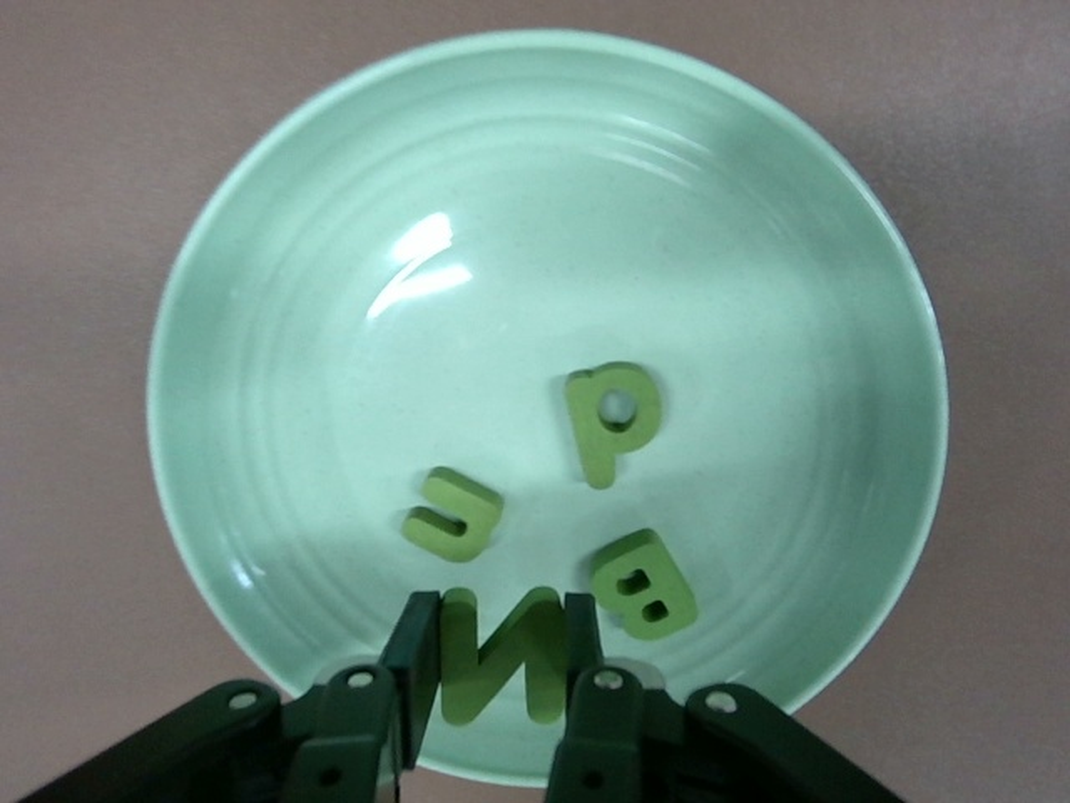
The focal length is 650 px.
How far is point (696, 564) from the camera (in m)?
0.194
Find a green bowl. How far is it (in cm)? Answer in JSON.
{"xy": [303, 301], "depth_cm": 17.4}
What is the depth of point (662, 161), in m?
0.160
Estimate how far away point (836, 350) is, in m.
0.169
